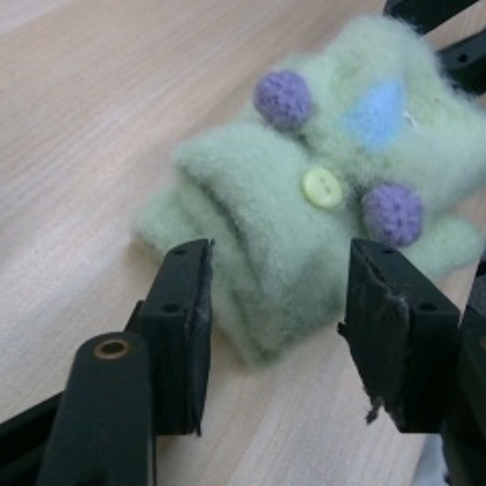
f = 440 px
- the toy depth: 5 inches
